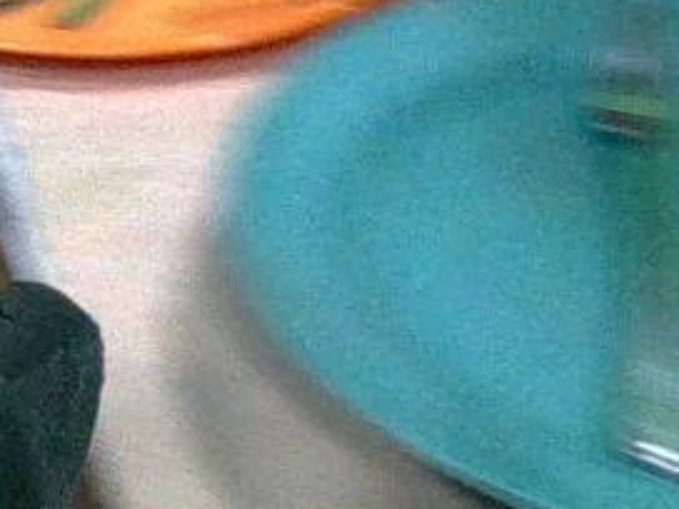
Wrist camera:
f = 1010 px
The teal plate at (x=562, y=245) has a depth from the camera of 0.244 metres.
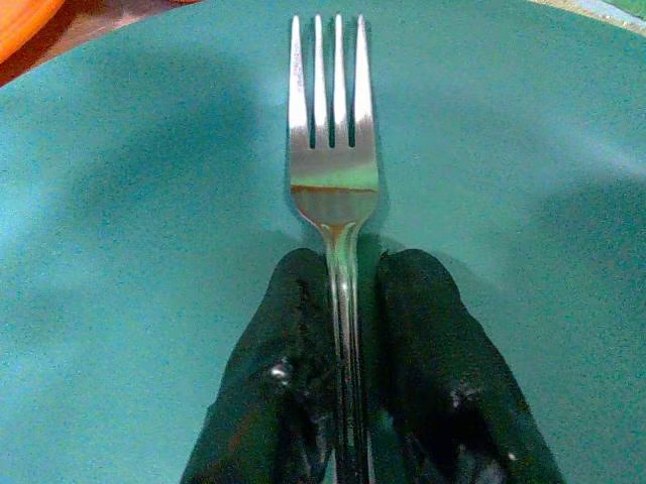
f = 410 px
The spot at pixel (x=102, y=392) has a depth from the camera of 0.090 metres.
